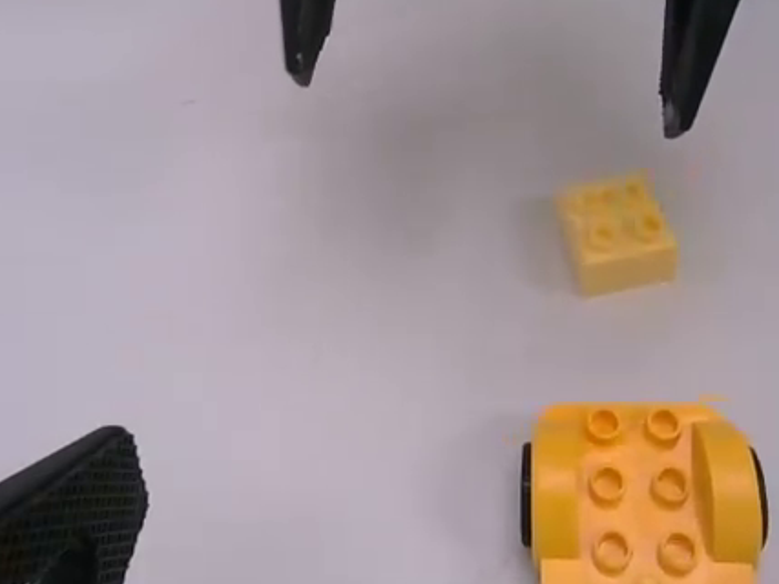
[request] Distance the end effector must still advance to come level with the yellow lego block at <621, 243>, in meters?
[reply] Around 0.138 meters.
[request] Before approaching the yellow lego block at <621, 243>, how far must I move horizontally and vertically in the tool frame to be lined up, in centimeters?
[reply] Right 4.6 centimeters; down 4.4 centimeters.
